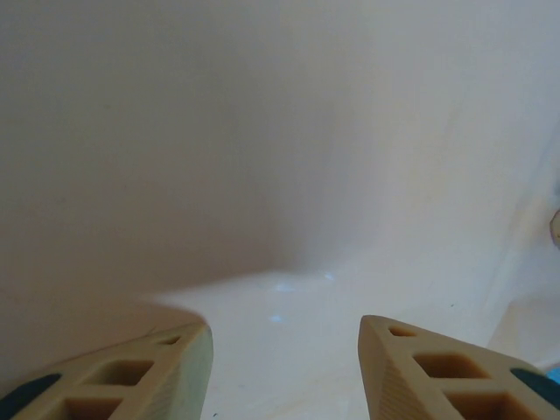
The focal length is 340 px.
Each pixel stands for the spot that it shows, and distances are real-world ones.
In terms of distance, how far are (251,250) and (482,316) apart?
9.33 inches

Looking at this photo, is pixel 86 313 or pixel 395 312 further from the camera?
pixel 395 312

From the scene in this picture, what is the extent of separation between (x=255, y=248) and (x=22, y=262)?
0.052 metres

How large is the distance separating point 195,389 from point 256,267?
3.4 centimetres

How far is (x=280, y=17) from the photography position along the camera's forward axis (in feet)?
0.245

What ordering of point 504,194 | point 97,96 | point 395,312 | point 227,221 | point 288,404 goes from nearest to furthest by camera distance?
point 97,96 < point 227,221 < point 288,404 < point 395,312 < point 504,194

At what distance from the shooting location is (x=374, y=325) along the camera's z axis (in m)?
0.083

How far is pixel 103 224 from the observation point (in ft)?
0.215

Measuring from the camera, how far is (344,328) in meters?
0.142

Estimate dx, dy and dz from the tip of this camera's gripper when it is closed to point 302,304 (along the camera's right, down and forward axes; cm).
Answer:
(0.8, 0.0, 2.6)

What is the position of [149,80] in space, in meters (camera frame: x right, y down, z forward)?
(-0.024, -0.024, 0.064)

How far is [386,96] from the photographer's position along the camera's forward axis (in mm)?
105

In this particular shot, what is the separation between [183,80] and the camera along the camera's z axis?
6.8 centimetres

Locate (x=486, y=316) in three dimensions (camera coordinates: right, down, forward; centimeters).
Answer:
(16.1, 8.3, 25.9)

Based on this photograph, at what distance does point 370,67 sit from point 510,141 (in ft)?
0.399

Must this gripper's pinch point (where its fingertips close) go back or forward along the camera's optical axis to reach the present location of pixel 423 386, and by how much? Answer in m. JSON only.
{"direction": "back", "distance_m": 0.035}

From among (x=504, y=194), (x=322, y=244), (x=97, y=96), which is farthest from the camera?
(x=504, y=194)

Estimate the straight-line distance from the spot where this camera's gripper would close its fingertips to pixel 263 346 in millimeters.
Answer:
26

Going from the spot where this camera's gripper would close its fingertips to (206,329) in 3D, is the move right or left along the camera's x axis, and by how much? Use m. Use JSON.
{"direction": "left", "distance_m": 0.020}

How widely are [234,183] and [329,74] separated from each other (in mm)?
38

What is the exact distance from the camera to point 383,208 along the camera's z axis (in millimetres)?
127

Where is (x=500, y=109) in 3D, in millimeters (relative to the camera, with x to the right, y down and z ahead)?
(101, -44, 152)

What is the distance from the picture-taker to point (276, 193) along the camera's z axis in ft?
0.307

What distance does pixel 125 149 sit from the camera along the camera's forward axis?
0.063 m

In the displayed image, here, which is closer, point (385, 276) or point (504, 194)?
point (385, 276)

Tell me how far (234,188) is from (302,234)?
33 mm

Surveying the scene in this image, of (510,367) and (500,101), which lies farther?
(500,101)
